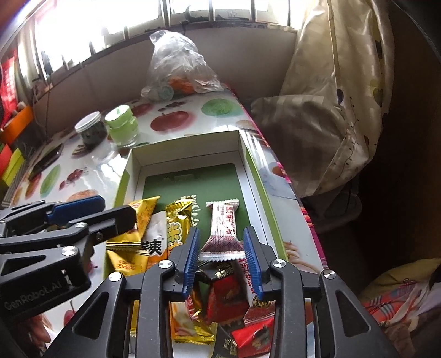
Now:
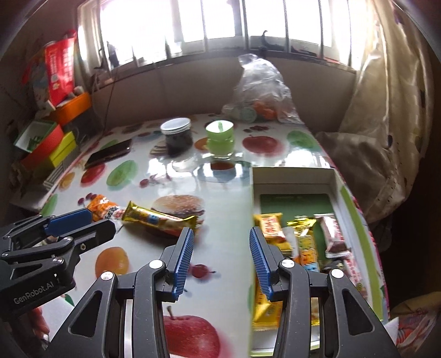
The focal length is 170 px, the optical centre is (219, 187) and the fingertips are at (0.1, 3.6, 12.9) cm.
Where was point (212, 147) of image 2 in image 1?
[114, 135]
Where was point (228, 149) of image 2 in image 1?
[129, 133]
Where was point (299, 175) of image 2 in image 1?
[192, 146]
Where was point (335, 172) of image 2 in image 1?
[241, 134]
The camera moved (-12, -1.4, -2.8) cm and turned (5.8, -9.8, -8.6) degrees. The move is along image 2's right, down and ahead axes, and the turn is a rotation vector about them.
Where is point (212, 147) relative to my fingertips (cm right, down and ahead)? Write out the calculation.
Same point in image 1: (114, 135)
Lens distortion: too large to triangulate
Depth by eye ≈ 32.8 cm
Right of the camera ≈ -1.5 cm
Down from the camera ≈ -8.0 cm
From the fingertips = (right, down, depth) - fingertips = (-1.5, -8.0, 32.8) - (0.1, 3.6, 12.9) = (-1.6, -11.6, 19.9) cm
Between the fingers? no
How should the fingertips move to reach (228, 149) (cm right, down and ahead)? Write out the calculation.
Same point in image 1: (129, 133)
Lens distortion: too large to triangulate
Depth by eye ≈ 32.7 cm
Right of the camera ≈ 1.8 cm
Down from the camera ≈ -7.6 cm
From the fingertips = (right, down, depth) - fingertips = (1.8, -7.6, 32.7) - (0.1, 3.6, 12.9) = (1.7, -11.2, 19.8) cm
Between the fingers? no
